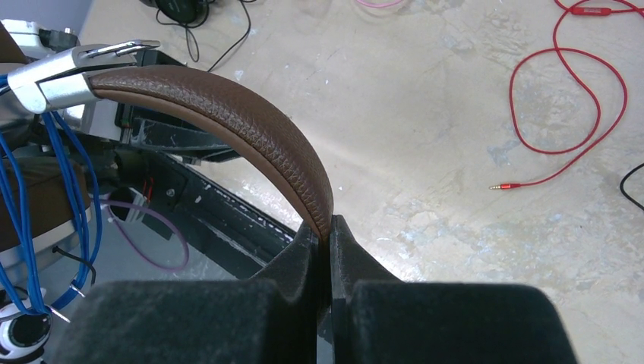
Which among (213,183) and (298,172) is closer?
(298,172)

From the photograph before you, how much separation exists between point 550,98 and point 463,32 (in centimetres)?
14.6

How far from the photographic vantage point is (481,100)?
0.46m

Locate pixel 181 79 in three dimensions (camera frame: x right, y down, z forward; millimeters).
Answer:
(-47, -35, 106)

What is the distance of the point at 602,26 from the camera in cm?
41.9

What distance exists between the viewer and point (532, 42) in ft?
1.44

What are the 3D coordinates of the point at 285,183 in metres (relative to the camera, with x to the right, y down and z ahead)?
(-0.014, -0.001, 0.111)

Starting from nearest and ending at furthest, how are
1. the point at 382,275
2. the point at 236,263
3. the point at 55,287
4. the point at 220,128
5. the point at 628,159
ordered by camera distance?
1. the point at 382,275
2. the point at 220,128
3. the point at 628,159
4. the point at 236,263
5. the point at 55,287

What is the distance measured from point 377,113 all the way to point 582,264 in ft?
1.14

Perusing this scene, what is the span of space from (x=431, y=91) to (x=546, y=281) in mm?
308

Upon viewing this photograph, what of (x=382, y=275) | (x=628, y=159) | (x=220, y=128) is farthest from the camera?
(x=628, y=159)

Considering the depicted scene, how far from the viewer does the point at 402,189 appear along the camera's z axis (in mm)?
489

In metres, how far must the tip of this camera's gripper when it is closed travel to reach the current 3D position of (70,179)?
0.12

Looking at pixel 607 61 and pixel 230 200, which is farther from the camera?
pixel 230 200

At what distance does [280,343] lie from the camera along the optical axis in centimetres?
4.3

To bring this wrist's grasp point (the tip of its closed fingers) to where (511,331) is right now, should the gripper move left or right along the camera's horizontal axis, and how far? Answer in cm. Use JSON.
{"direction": "right", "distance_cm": 1.9}

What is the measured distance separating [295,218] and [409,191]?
185mm

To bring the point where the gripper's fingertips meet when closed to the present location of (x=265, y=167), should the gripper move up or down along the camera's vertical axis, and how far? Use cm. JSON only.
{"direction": "up", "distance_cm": 2.2}

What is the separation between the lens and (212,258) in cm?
56.2

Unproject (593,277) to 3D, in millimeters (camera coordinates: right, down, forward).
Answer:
(353, 120, 433)

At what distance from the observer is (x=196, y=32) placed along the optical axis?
56.0 cm

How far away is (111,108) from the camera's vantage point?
23.9cm

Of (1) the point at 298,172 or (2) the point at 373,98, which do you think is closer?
(1) the point at 298,172

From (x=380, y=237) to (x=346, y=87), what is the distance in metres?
0.23

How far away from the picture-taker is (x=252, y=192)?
1.798 ft

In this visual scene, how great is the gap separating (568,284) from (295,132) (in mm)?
489

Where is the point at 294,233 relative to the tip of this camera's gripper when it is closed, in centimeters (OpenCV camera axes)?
(-5.3, 5.9, 38.3)
